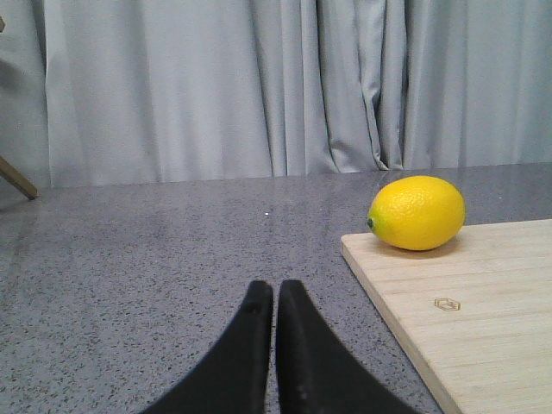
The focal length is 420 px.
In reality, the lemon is 8.1 cm wide.
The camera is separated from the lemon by 35.2 cm.
